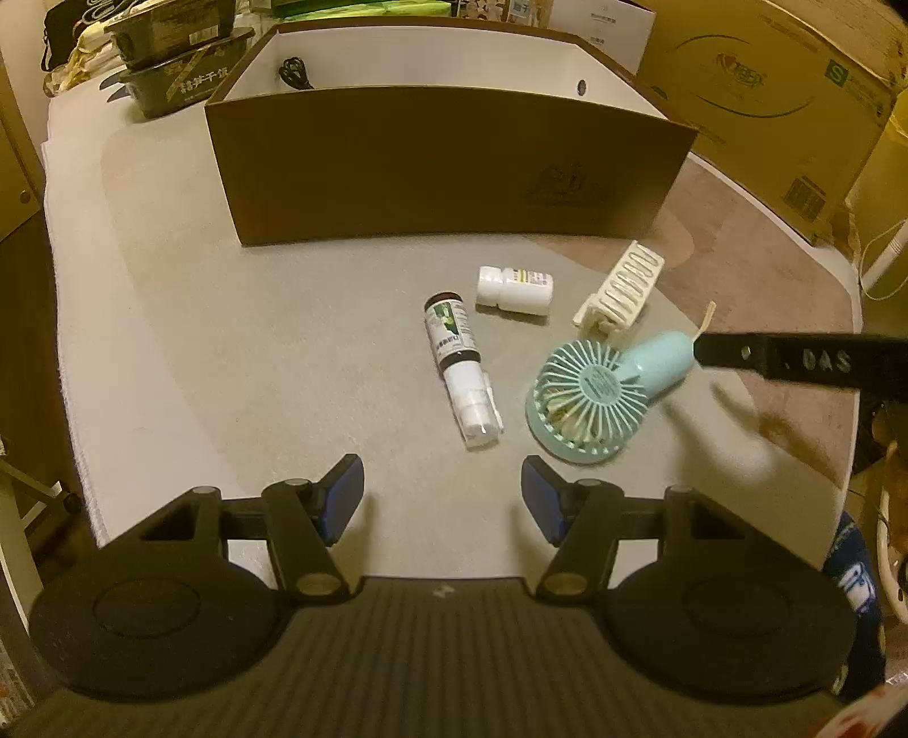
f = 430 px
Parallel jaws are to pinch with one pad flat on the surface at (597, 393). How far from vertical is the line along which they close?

1 degree

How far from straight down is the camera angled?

32 degrees

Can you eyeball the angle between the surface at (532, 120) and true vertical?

1 degree

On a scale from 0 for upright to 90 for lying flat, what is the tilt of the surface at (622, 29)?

1 degree

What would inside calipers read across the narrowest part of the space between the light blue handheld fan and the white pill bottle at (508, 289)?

3.8 cm

